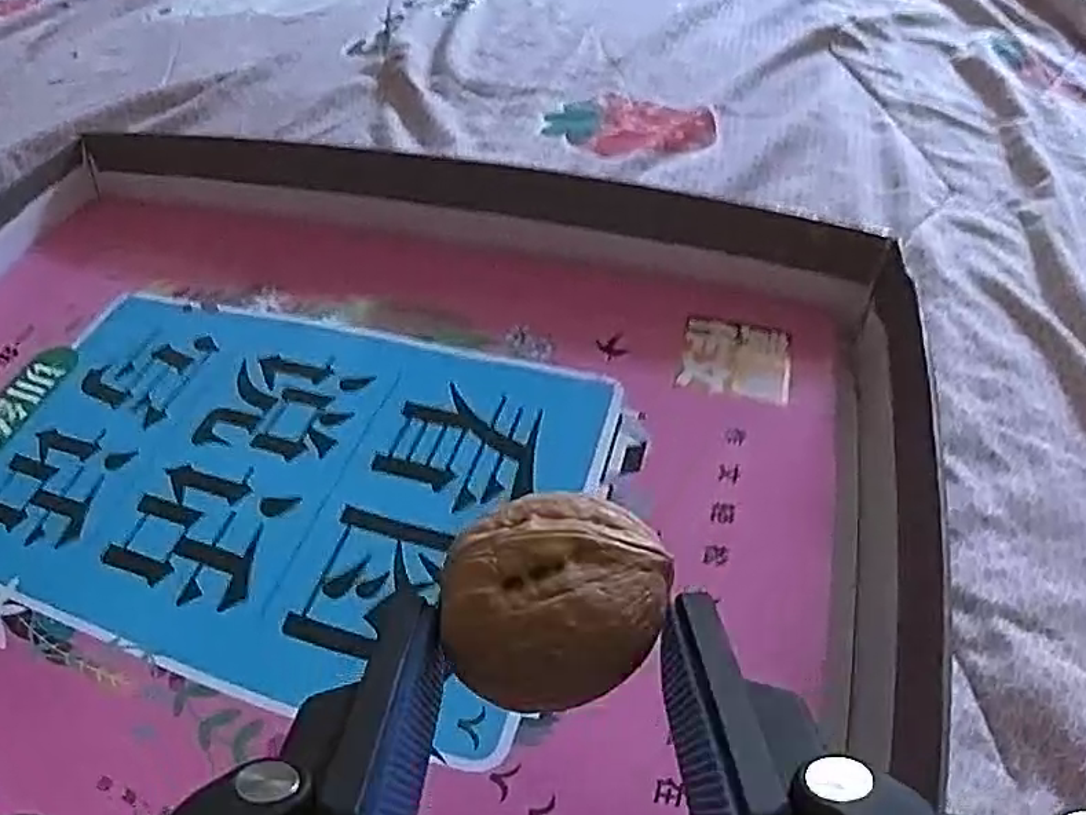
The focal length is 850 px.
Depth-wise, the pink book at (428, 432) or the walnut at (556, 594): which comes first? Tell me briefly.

the walnut

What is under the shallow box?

The shallow box is on a wrinkled, pale cloth with printed pictures on it.

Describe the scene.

A black gripper holds a brown walnut above a shallow, dark-rimmed box. Inside the box is a pink cover with a blue panel and large black Chinese characters. The box rests on a wrinkled, pale cloth with a red and green print.

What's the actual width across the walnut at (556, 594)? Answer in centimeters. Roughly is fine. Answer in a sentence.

I'd estimate 3 cm.

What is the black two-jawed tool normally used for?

Gripping and picking up objects

